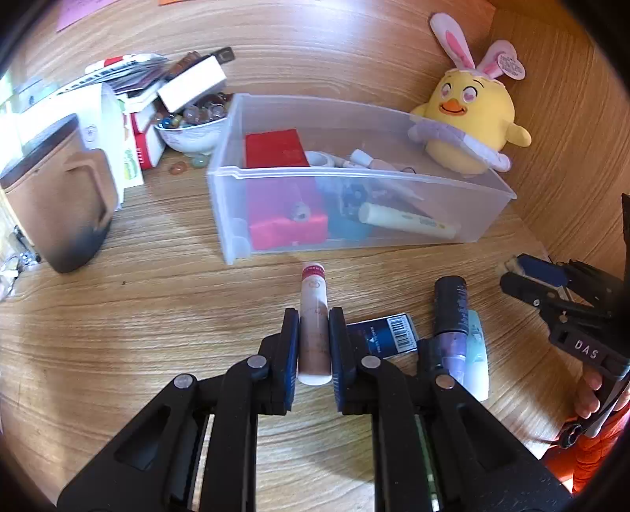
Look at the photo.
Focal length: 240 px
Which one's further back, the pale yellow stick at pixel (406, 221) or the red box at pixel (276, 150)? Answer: The red box is further away.
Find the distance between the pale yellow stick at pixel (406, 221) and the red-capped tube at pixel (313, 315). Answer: Looks like 4.2 in.
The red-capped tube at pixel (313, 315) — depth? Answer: That's 4.5 in.
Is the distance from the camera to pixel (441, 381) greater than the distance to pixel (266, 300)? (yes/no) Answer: No.
